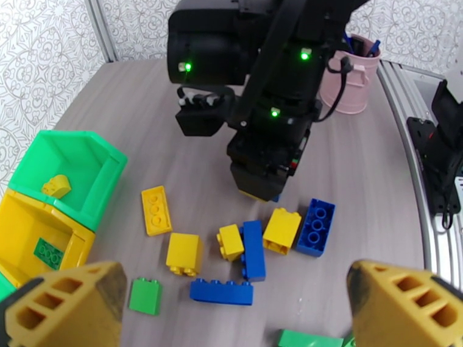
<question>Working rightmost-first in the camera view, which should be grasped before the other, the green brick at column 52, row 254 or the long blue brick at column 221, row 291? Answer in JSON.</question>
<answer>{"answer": "the long blue brick"}</answer>
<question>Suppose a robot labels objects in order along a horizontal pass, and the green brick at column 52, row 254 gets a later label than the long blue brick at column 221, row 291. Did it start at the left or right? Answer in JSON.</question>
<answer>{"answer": "right"}</answer>
